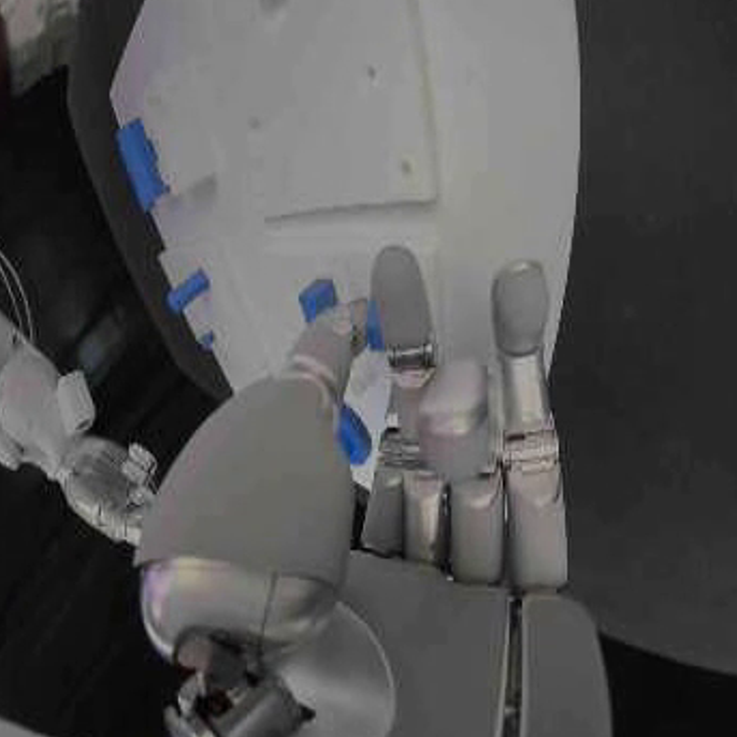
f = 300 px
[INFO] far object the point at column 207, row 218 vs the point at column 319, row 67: point at column 207, row 218
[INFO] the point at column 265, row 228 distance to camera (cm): 17.0
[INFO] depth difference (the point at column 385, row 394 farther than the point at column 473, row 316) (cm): 6.3
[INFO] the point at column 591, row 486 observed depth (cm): 13.1
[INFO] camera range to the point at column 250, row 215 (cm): 17.1
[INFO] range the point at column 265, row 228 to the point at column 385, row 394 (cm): 11.4
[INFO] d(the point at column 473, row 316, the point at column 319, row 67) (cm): 10.6
